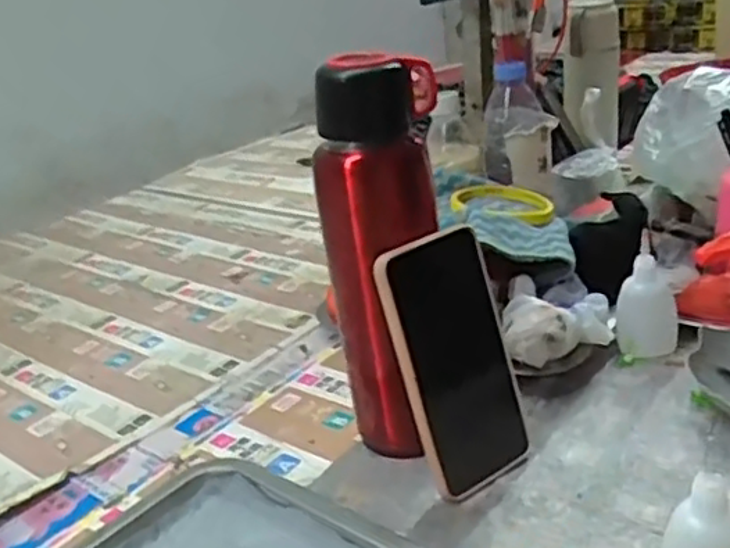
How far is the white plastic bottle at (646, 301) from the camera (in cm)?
61.4
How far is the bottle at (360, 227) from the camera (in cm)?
52.6
